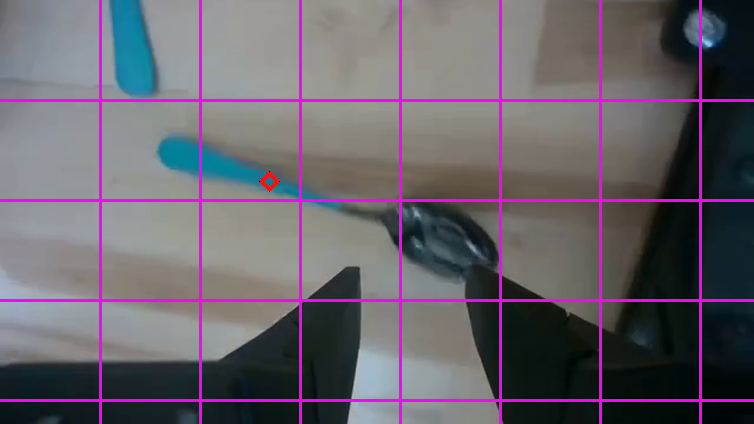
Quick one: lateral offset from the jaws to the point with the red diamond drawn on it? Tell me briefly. Roughly 0.07 metres left.
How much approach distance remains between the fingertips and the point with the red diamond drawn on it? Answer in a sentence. That'd be 0.09 metres.
